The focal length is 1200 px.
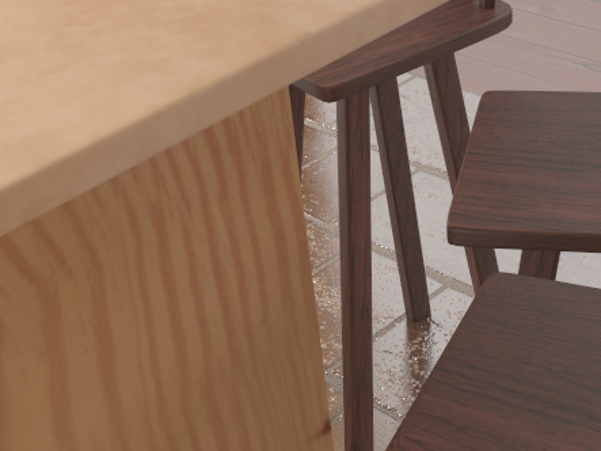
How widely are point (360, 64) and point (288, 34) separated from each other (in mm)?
882

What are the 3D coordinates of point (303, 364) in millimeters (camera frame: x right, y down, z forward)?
(4, 214, 1838)

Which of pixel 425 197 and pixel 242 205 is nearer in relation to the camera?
pixel 242 205

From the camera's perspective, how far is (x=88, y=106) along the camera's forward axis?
103 cm

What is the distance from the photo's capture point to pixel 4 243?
1.38m

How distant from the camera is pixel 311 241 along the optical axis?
3127 millimetres

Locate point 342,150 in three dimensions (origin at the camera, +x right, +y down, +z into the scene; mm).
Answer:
(74, -131, 2118)

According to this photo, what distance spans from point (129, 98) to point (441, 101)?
1224 millimetres

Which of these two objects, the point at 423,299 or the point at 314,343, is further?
the point at 423,299

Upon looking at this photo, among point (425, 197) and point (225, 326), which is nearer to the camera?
point (225, 326)

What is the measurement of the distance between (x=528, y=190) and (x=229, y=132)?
0.40 m

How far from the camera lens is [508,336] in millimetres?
1350

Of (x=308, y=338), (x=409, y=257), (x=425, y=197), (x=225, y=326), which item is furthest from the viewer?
(x=425, y=197)

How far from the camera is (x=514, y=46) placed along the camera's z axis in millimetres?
3974

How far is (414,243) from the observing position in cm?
265

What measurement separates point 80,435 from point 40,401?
0.09m

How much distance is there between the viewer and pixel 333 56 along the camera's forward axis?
1.14 metres

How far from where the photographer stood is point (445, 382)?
129cm

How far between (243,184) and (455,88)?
27.9 inches

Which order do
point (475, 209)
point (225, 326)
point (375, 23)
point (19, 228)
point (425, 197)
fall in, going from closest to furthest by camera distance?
point (375, 23) < point (19, 228) < point (475, 209) < point (225, 326) < point (425, 197)

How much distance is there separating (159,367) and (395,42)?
2.44 feet

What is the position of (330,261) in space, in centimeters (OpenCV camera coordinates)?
(8, 9, 304)

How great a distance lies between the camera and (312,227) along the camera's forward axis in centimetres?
318
